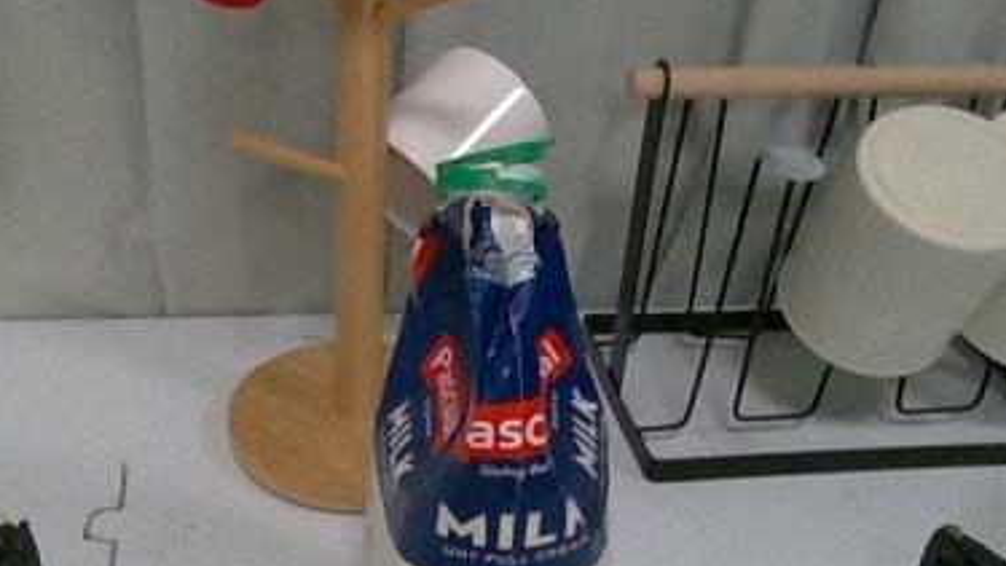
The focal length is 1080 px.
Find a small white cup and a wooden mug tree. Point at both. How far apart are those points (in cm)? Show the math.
Small white cup: pixel (465, 105), depth ~ 46.6 cm
Wooden mug tree: pixel (299, 419), depth ~ 51.7 cm
Offset in the image plane ~ 16.0 cm
Depth offset = 51.7 - 46.6 = 5.1 cm
Distance = sqrt(offset in the image plane**2 + depth offset**2) = sqrt(16.0**2 + 5.1**2) = 16.8 cm
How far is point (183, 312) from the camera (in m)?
0.618
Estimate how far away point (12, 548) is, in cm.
9.3
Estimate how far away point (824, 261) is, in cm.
45.4
